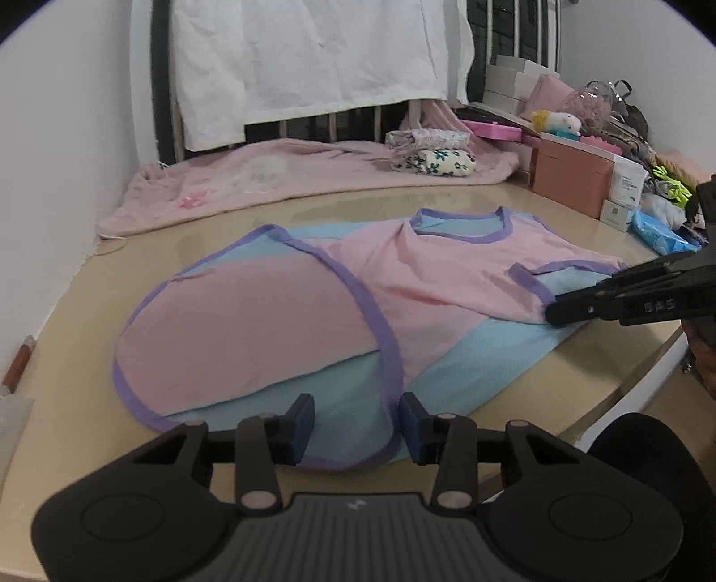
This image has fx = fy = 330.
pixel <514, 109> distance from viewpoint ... 71.7 cm
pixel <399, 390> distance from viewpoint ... 18.4 cm
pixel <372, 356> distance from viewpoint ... 20.8 cm
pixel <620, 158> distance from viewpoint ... 43.0 cm
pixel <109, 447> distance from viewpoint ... 14.3 cm
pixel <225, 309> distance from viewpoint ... 25.3 cm
